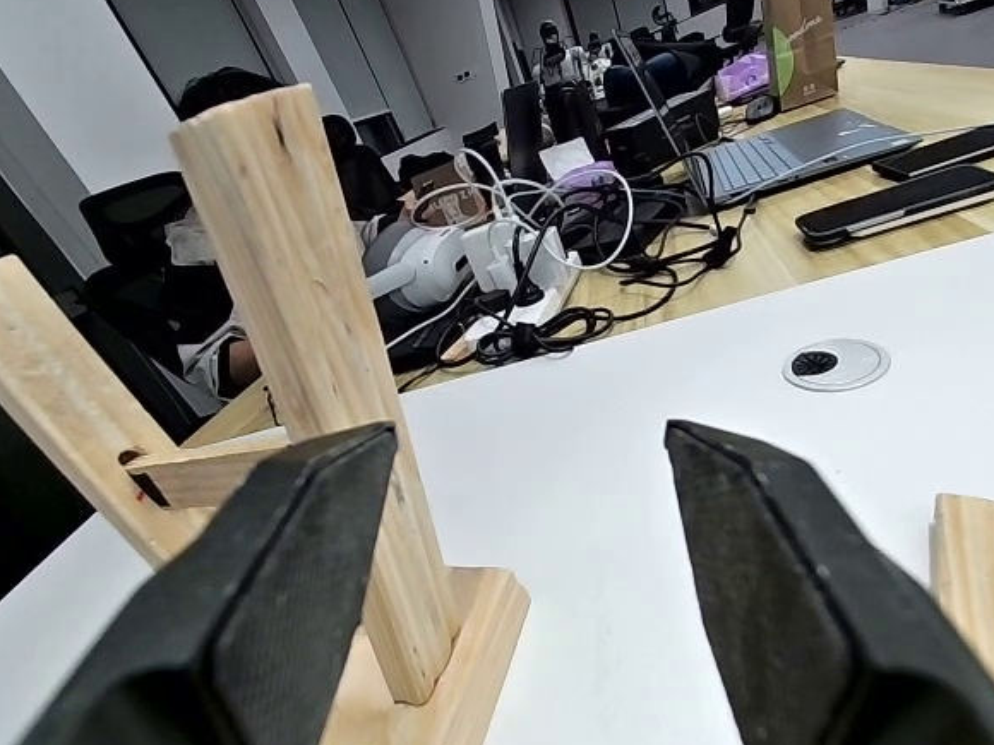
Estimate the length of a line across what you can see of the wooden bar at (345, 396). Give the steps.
Real size ≈ 3.6 cm
Endpoints: (281, 418), (393, 380)
Size in the image = √((393 - 281)² + (418 - 380)²) = 118 px
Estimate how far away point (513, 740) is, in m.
0.212
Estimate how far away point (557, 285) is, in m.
0.606
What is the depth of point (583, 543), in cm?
28.5
